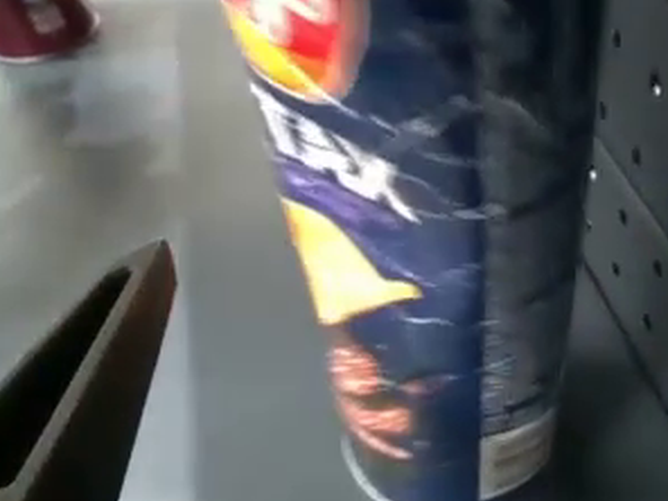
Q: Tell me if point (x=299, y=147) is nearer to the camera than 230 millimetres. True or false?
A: true
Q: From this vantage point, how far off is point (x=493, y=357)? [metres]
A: 0.156 metres
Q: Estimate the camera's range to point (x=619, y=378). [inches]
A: 9.6 inches
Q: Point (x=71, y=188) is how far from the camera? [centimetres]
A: 36.9 centimetres
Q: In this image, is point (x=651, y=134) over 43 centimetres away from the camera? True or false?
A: false
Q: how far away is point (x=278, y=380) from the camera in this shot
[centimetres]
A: 27.1 centimetres
